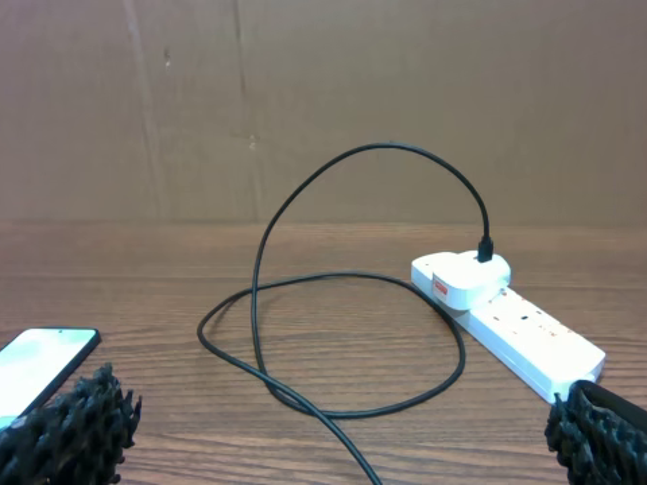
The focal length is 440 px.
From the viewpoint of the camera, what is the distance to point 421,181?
1.964ft

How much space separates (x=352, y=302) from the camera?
0.450 metres

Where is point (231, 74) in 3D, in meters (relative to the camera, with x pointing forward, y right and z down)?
(0.573, -0.118, -0.217)

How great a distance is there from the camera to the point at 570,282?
45.8cm

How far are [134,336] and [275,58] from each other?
368mm

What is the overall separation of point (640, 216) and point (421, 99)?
1.147 feet

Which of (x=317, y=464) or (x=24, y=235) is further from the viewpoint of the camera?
(x=24, y=235)

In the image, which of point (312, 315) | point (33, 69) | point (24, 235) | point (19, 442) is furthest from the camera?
point (24, 235)

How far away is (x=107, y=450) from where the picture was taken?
88mm

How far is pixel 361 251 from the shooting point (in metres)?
0.552

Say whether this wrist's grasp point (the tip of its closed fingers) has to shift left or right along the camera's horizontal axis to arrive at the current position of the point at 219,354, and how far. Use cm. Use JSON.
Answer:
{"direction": "left", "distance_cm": 9.0}

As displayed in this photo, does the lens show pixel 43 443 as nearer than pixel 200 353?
Yes

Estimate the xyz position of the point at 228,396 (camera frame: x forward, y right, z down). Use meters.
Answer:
(0.345, -0.073, 0.120)

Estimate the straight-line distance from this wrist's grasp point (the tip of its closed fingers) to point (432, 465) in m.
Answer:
0.223

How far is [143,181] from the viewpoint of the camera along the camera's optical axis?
0.652 metres

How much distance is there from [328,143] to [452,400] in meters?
0.381

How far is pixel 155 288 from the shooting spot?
49.9cm

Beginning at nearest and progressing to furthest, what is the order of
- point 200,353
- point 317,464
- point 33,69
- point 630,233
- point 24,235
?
point 317,464
point 200,353
point 630,233
point 33,69
point 24,235

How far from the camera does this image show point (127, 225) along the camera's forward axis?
666 mm

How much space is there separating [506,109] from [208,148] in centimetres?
40.2

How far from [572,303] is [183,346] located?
377 millimetres

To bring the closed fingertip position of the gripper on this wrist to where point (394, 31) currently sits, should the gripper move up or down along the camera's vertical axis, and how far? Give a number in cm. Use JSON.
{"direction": "up", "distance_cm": 29.1}

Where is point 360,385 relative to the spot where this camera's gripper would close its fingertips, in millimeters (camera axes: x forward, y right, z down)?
(251, 24, 79)

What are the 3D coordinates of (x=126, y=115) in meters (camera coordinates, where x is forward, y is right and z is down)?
(0.615, -0.269, -0.175)

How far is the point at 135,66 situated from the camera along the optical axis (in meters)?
0.585

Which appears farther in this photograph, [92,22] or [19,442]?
[92,22]

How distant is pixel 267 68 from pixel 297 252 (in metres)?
0.239
